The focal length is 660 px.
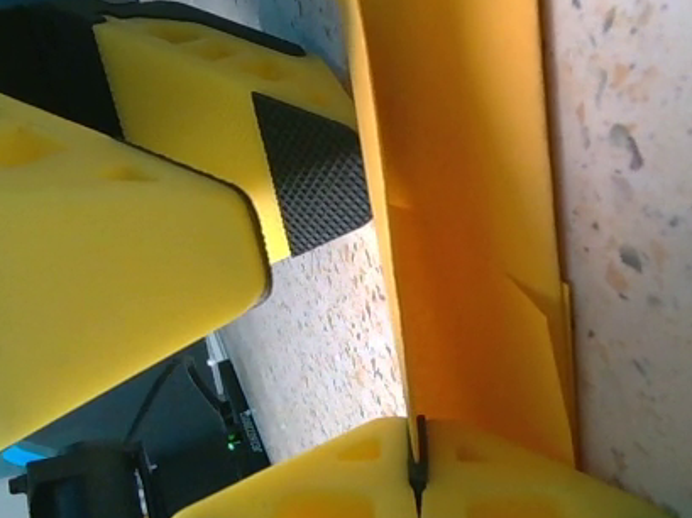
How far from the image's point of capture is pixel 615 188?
5.9cm

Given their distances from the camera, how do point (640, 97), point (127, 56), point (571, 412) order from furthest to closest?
1. point (127, 56)
2. point (571, 412)
3. point (640, 97)

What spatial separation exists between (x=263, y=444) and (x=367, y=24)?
0.426 meters

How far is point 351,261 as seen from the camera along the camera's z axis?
14.8cm

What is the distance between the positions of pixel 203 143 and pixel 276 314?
153 mm

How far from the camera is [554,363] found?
0.076 m

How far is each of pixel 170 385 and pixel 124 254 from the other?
48.8 centimetres

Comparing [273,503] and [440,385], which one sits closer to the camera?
[273,503]

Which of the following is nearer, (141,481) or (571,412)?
(571,412)

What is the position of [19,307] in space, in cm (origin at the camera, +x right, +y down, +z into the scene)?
(-3.5, 0.5, 7.5)

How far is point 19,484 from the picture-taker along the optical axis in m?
0.424

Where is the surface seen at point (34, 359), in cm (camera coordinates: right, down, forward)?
(-3.4, 1.1, 7.8)

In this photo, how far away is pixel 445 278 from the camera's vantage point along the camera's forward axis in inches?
3.49

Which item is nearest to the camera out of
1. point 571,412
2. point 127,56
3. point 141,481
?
point 571,412

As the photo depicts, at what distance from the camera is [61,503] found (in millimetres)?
424

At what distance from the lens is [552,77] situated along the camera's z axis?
0.063 metres

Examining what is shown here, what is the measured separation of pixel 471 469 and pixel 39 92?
11.3 centimetres

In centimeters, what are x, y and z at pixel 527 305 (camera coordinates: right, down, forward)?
(2.1, 0.5, 7.7)

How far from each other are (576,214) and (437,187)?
2.3 centimetres

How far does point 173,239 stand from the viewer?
3.06 inches

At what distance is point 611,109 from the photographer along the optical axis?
0.056 meters

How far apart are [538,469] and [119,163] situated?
60 millimetres

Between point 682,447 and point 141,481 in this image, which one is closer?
point 682,447
